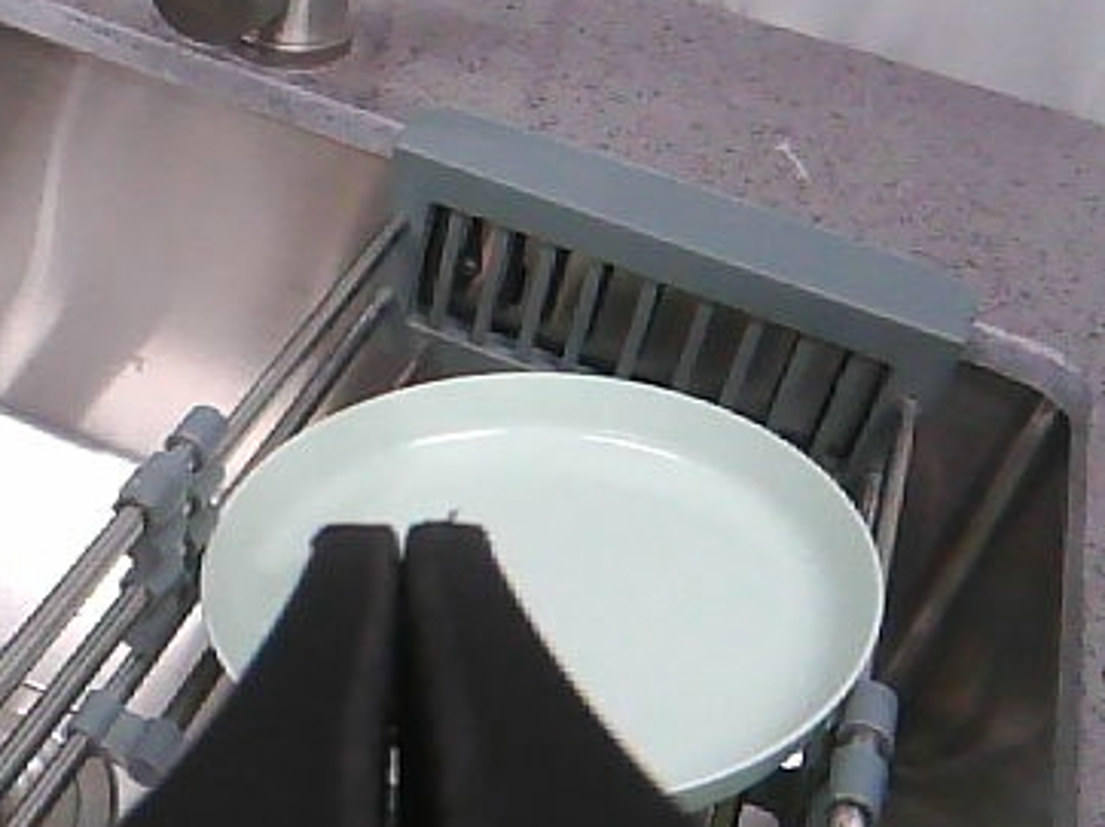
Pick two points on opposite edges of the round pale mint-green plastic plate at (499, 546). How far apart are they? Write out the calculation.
Physical size ≈ 17.5 cm
Endpoints: (252, 474), (867, 653)
Size in the image = √((867 - 252)² + (653 - 474)²) = 641 px
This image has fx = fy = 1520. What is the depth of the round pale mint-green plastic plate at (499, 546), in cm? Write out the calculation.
Distance = focal length × physical size / size in the image = 1520 × 17.5 / 641 = 41.5 cm
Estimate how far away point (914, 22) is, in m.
0.603
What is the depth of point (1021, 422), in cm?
47.1
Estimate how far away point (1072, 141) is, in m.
0.578
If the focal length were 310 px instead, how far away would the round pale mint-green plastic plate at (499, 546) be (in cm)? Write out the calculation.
Distance = focal length × physical size / size in the image = 310 × 17.5 / 641 = 8.5 cm
